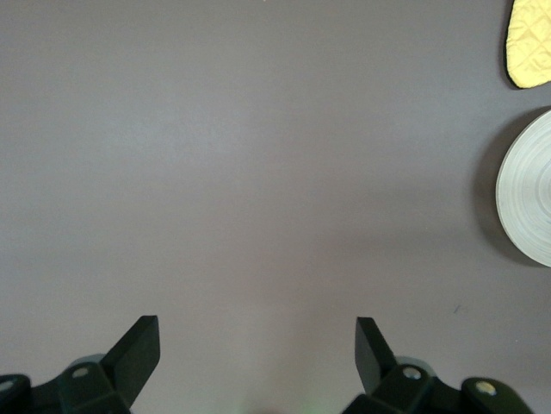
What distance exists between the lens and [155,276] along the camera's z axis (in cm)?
66.9

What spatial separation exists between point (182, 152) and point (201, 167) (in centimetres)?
4.7

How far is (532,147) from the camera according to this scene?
0.571 metres

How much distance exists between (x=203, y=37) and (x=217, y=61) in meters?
0.049

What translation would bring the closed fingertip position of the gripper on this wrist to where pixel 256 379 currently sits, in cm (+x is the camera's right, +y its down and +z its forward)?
(-3.6, 29.1, 53.1)

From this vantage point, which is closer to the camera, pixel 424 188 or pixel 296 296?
pixel 424 188

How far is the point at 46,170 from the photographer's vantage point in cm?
64.5

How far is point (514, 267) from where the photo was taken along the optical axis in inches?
25.21

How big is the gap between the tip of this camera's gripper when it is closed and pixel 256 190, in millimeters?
482

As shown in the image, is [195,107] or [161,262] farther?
[161,262]

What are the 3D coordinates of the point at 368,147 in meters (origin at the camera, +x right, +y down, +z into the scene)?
(0.166, -0.117, 0.616)

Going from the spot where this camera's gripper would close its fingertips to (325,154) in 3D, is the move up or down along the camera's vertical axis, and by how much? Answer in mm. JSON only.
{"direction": "up", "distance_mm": 166}

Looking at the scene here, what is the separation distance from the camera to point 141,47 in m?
0.605

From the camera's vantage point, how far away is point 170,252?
2.166ft

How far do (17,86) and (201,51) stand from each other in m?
0.356

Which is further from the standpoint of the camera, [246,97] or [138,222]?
[138,222]

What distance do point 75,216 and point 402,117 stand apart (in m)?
0.656

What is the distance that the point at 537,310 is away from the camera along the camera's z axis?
2.134 feet

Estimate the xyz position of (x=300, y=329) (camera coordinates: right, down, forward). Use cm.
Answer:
(4.6, 24.1, 67.5)

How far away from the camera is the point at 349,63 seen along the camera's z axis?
59.6 cm

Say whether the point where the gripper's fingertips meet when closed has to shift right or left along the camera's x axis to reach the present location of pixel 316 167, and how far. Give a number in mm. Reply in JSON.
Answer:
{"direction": "right", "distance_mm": 82}

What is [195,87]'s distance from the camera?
24.07 inches

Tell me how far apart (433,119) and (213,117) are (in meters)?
0.403

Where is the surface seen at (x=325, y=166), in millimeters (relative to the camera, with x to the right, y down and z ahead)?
(87, -83, 624)

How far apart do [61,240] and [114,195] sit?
0.487 ft
